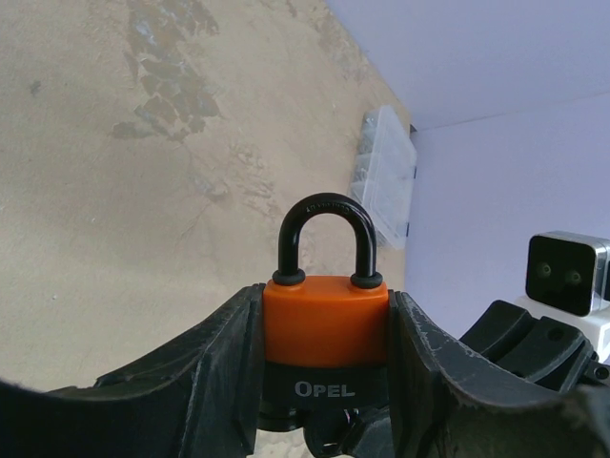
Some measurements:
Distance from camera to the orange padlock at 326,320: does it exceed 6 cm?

Yes

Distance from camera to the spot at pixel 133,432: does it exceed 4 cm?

Yes

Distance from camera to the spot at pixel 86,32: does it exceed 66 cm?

No

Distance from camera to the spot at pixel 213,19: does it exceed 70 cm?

No

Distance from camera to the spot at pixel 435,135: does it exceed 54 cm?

Yes

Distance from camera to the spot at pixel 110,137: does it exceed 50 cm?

No

